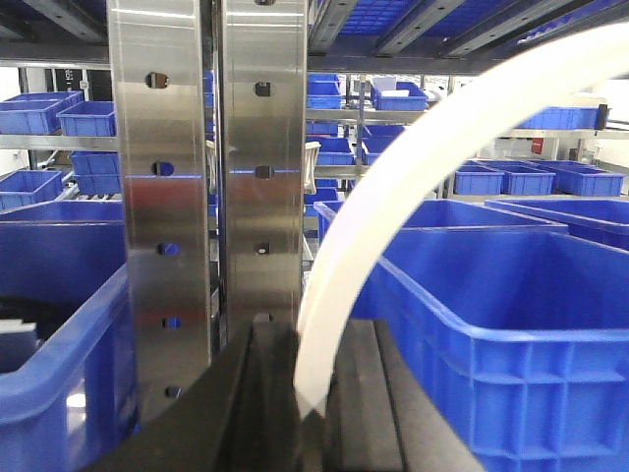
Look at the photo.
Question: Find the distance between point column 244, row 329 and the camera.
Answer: Around 11.2 centimeters

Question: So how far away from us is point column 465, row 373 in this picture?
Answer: Around 31.2 centimeters

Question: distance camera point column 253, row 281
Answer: Around 31.1 centimeters

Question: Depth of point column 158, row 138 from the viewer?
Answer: Around 26.1 centimeters

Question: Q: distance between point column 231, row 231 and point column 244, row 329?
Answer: Around 18.8 centimeters

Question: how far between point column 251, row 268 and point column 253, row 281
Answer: Around 1.0 centimeters

